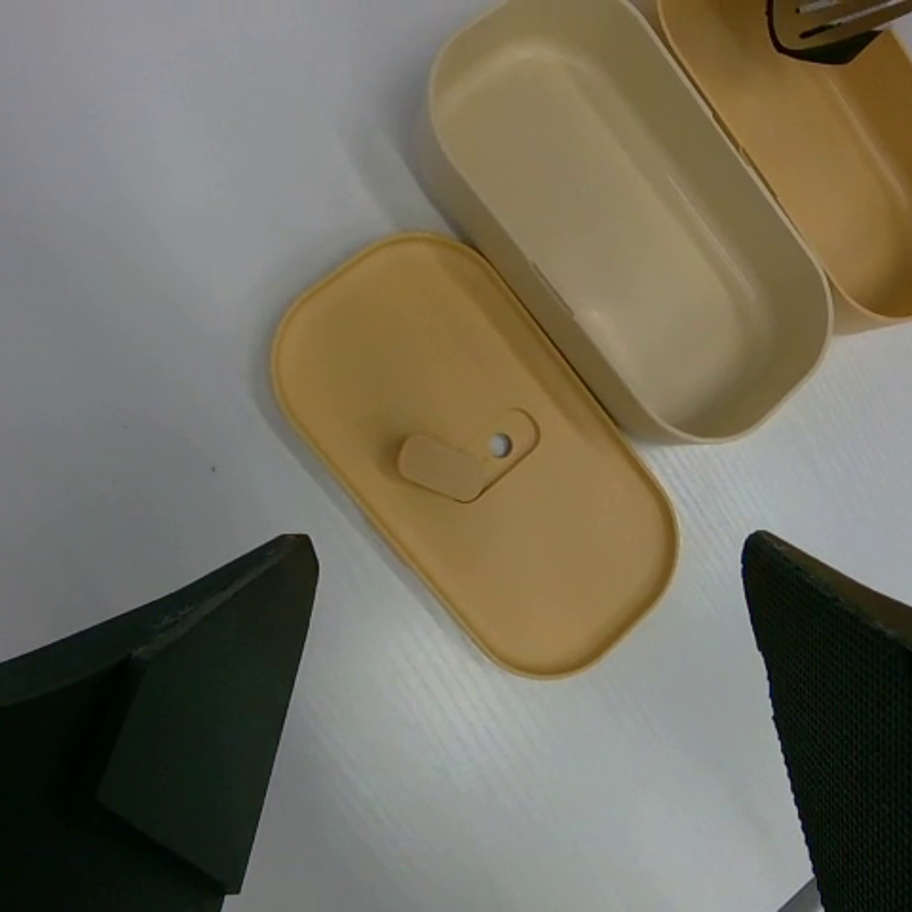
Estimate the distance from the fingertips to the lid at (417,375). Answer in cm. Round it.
16
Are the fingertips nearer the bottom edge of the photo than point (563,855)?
no
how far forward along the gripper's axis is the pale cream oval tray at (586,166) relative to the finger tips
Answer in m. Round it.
0.22
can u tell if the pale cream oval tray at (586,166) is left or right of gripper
right
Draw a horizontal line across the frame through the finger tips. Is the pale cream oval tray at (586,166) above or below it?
above
